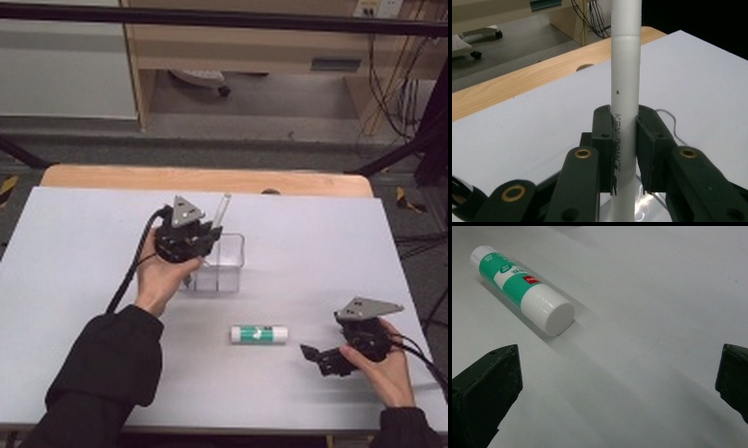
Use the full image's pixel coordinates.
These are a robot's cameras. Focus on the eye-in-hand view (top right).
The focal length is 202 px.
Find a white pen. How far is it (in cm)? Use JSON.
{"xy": [625, 83], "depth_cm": 8.9}
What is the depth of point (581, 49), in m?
0.448
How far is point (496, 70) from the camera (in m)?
1.412
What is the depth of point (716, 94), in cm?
31.6
